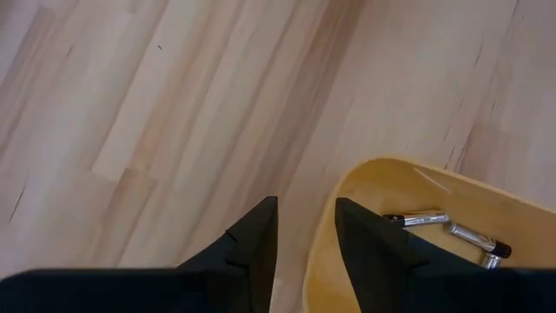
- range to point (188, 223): 20 centimeters.
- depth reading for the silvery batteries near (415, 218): 20 centimeters.
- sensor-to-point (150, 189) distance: 21 centimeters.
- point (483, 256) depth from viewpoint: 20 centimeters.
